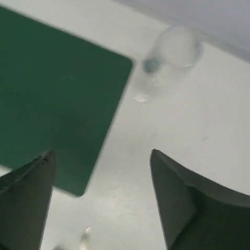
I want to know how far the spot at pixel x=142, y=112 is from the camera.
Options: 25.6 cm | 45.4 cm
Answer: 45.4 cm
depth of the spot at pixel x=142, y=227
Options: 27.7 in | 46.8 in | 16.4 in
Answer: 16.4 in
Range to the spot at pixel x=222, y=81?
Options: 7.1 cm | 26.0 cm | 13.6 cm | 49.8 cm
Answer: 49.8 cm
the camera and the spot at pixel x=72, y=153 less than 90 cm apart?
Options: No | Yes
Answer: Yes
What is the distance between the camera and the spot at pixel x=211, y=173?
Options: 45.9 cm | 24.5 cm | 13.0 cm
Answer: 45.9 cm
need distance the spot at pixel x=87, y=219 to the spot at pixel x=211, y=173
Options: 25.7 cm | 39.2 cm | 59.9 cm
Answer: 25.7 cm
